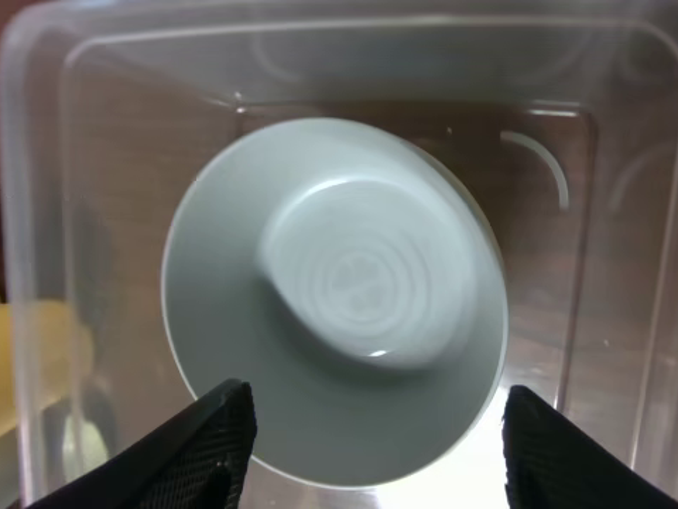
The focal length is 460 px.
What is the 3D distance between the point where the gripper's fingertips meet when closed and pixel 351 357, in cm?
9.0

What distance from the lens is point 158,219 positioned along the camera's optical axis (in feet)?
0.828

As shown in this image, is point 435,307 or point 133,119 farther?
point 133,119

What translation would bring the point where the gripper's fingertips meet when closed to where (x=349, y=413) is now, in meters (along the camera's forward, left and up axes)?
(0.075, 0.003, -0.024)

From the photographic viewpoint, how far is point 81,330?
0.948 ft

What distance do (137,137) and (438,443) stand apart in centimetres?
21.2

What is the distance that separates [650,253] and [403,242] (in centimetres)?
9.4

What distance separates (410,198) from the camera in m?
0.161

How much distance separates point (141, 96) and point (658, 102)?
23.6 cm

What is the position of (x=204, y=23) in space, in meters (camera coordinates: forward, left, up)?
(0.151, 0.043, 0.075)

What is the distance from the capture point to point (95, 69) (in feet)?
0.831

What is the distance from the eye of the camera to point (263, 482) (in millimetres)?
251

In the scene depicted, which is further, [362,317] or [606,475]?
[362,317]

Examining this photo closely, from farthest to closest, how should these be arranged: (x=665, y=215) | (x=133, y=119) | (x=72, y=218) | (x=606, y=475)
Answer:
1. (x=72, y=218)
2. (x=133, y=119)
3. (x=665, y=215)
4. (x=606, y=475)

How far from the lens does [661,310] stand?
165 mm

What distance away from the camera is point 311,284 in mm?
188

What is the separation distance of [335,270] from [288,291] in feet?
0.075

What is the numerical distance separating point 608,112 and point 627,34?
2.7cm

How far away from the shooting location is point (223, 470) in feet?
0.276

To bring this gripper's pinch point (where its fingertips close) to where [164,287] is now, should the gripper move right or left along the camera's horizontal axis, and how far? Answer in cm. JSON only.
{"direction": "left", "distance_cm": 6.7}

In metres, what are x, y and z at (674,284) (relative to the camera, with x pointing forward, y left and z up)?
(0.162, -0.126, -0.011)

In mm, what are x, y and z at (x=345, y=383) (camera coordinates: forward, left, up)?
(181, -3, -51)

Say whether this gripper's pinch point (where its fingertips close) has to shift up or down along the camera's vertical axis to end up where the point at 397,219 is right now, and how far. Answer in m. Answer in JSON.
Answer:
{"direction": "up", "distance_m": 0.047}

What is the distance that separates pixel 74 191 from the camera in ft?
0.896

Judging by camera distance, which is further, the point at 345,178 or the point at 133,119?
the point at 133,119

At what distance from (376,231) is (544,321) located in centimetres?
8.0

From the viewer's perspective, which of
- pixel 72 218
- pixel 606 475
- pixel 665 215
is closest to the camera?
pixel 606 475
